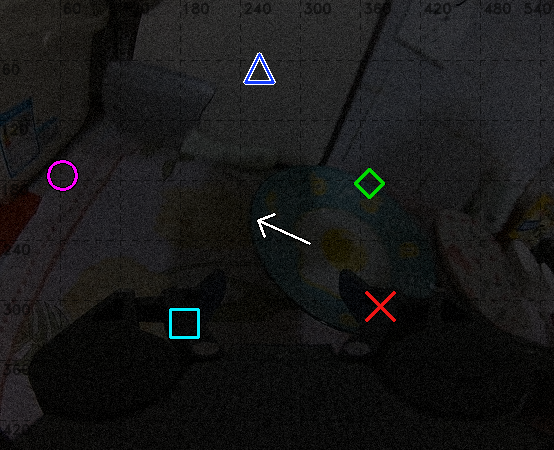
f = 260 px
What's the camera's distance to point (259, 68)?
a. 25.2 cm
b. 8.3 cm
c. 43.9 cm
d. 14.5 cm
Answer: a
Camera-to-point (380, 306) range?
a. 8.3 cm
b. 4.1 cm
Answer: a
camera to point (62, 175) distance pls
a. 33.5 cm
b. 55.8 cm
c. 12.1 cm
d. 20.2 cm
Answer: d
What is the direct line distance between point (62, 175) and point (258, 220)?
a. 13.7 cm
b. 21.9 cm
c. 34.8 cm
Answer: b
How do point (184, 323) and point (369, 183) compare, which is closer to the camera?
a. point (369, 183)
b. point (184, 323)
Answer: b
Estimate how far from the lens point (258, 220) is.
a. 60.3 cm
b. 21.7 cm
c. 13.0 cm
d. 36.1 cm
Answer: b
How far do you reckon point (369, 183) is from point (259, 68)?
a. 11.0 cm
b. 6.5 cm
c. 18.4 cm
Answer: c
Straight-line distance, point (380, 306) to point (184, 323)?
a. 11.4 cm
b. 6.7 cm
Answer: b
